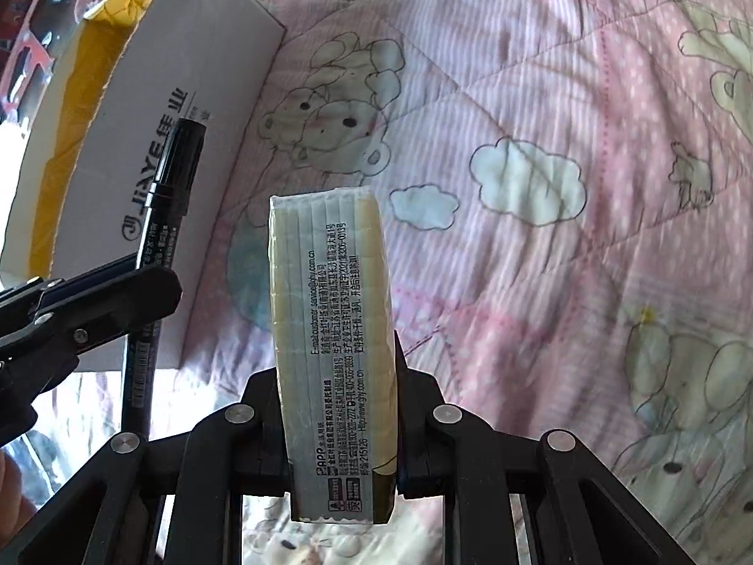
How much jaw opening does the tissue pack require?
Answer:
Something like 2.5cm.
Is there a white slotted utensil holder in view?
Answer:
Nope
